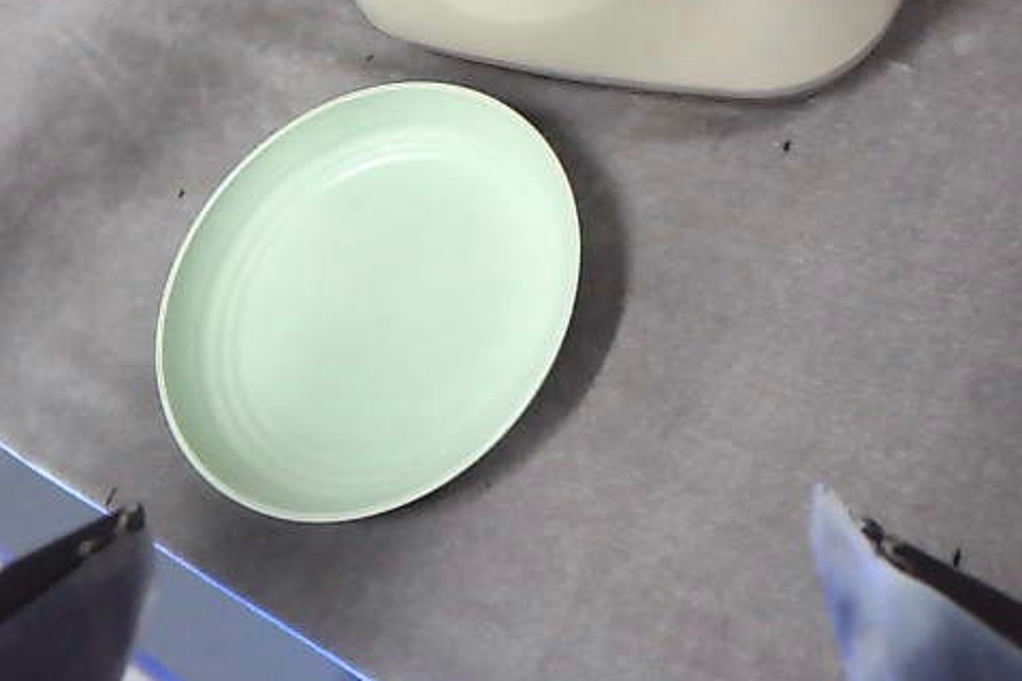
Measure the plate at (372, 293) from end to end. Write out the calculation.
True size ≈ 19.9 cm
Edge pixels: (225, 493), (513, 109)
Size in pixels = √((513 - 225)² + (493 - 109)²) = 480 px
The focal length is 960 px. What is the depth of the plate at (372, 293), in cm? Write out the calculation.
Distance from the camera = focal length × true size / size in pixels = 960 × 19.9 / 480 = 39.8 cm
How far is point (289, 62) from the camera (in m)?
0.51
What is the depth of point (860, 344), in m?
0.34
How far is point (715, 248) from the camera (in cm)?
37.3
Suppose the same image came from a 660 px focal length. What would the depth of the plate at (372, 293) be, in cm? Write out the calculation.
Distance from the camera = focal length × true size / size in pixels = 660 × 19.9 / 480 = 27.4 cm
